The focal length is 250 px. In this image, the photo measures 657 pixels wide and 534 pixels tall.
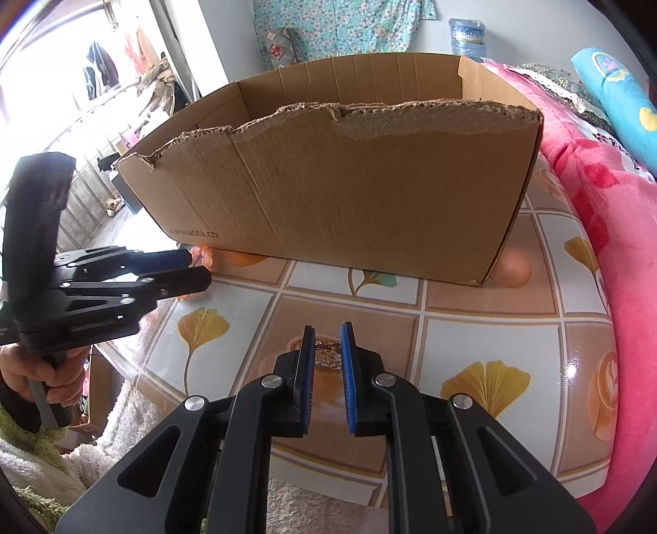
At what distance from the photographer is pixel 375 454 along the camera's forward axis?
10.1 centimetres

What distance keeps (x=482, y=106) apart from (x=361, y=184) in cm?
6.4

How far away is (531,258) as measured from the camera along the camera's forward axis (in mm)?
135

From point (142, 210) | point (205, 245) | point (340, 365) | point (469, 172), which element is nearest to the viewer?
point (469, 172)

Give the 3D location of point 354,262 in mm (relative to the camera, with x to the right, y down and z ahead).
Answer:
(18, -6, 165)

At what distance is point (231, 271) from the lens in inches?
7.75

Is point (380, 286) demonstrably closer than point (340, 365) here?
No

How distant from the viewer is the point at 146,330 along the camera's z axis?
17.8 centimetres

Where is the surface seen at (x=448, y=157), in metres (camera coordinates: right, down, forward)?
(0.048, -0.045, 0.083)

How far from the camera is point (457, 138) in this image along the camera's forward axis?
0.246ft

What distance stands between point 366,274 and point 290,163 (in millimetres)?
89

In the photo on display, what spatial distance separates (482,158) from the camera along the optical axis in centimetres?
7.7

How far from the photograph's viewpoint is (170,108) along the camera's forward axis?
1.292 m

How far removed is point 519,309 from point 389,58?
0.272m

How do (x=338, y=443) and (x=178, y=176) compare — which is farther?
(x=178, y=176)

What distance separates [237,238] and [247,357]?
9.1 centimetres

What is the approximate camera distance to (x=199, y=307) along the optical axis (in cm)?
18.1

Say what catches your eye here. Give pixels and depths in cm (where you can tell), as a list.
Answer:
- small gold trinket [326,347]: 14.3 cm
- bracelet [203,250]
- white fluffy cloth [122,418]
- box [369,185]: 10.9 cm
- table [472,341]: 12.3 cm
